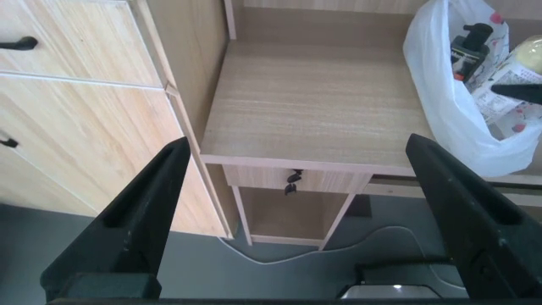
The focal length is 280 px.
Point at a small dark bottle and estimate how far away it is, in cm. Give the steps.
Position in the image: (469, 49)
Endpoints: (455, 39), (483, 60)
Span in the image = √((483 − 455)² + (60 − 39)²) = 35 px
Actual span ≈ 6.2 cm
Distance = focal length × actual span / span in the image = 280 × 6.2 / 35 = 49.6 cm
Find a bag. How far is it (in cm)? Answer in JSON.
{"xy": [494, 157], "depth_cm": 41.0}
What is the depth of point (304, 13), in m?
0.720
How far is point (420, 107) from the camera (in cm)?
55.2
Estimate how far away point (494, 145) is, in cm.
39.1
